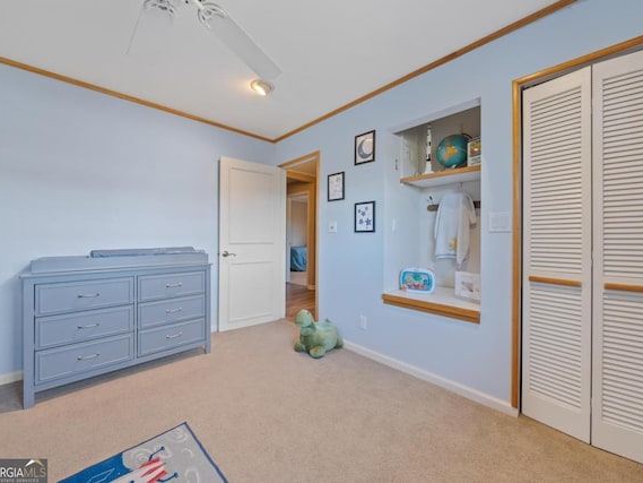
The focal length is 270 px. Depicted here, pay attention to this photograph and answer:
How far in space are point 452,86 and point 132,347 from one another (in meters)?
3.13

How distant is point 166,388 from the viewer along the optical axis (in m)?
2.04

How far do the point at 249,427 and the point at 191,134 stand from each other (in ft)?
9.47

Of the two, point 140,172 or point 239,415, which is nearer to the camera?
point 239,415

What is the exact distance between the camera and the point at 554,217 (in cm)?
149

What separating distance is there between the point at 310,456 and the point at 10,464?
143 cm

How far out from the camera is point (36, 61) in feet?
7.25

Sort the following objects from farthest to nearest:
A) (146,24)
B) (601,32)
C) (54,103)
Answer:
(54,103), (146,24), (601,32)

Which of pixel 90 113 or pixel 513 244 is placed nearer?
pixel 513 244

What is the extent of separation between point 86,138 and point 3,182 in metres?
0.65

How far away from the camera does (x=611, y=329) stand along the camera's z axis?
1.30 meters

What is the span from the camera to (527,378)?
159 cm

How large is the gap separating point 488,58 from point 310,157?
1941mm

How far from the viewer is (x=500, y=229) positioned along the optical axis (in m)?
1.68

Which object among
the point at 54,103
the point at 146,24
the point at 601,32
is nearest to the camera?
the point at 601,32

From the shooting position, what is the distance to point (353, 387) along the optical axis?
6.57 ft

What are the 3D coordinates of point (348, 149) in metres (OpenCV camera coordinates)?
(0.28, -0.92, 2.73)

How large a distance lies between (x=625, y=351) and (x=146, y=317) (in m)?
3.09

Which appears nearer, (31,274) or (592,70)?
(592,70)

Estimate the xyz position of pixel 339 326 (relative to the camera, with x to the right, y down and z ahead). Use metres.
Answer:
(0.20, 0.88, 2.82)

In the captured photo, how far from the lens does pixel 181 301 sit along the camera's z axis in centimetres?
248

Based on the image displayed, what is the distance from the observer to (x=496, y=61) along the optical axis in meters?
1.71

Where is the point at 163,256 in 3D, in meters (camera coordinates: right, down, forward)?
(-1.34, 0.13, 2.43)
